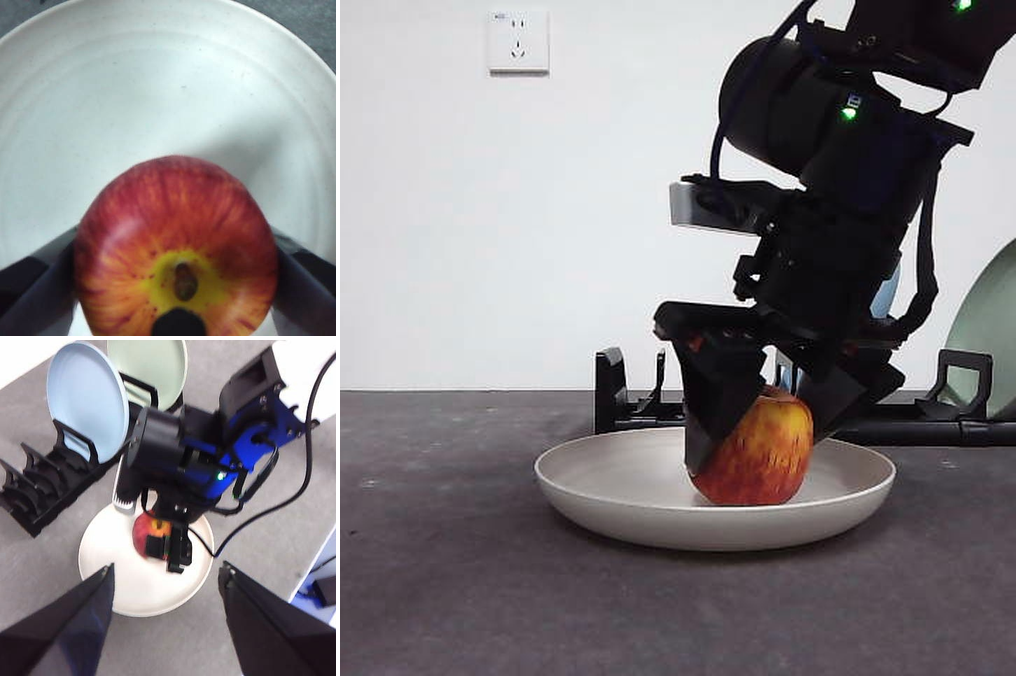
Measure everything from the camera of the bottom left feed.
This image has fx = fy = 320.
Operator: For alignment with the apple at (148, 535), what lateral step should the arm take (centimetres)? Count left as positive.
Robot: +2.6
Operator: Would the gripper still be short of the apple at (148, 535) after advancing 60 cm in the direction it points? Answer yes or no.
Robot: No
